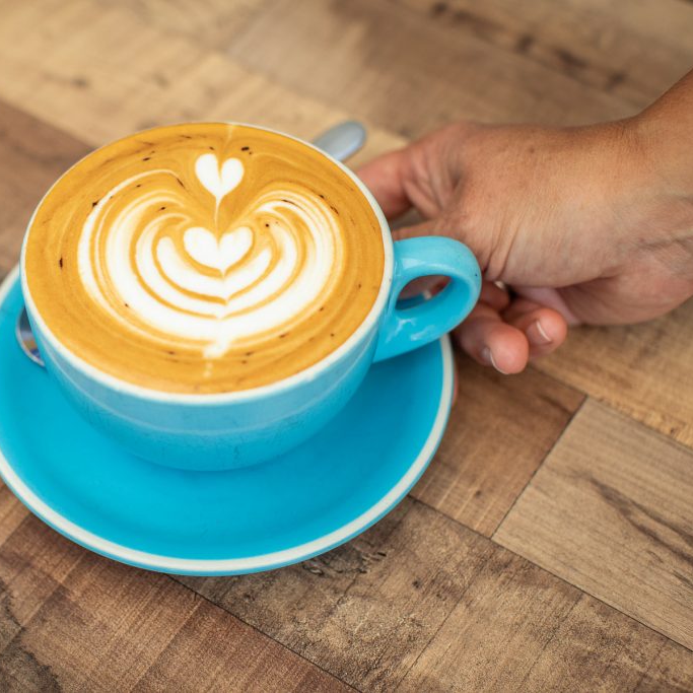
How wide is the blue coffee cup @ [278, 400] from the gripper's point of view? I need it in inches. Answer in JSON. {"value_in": 4.5}
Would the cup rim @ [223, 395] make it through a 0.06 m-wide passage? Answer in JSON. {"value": false}
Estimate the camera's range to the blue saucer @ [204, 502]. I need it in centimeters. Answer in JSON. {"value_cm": 43.9}
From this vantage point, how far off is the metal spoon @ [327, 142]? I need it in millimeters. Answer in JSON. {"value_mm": 507}
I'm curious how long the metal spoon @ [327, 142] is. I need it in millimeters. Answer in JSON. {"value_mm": 142}
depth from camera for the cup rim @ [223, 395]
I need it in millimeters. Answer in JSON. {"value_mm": 388}
